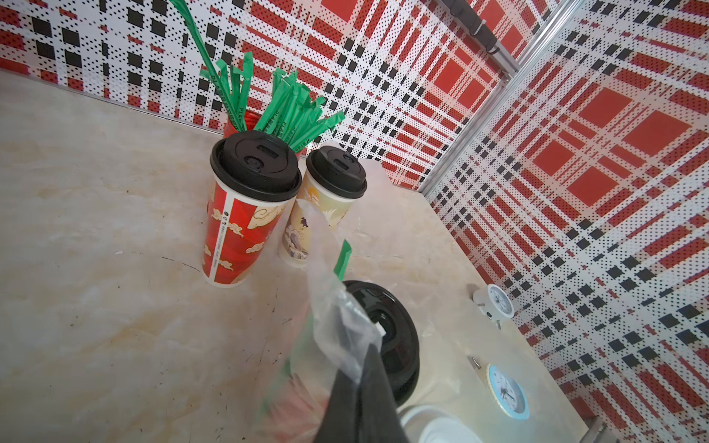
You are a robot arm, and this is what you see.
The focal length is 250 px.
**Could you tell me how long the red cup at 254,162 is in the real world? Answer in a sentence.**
I'd put the red cup at 254,162 at 17.4 centimeters.

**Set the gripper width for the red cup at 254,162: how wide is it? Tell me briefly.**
Best guess: 7.7 centimeters.

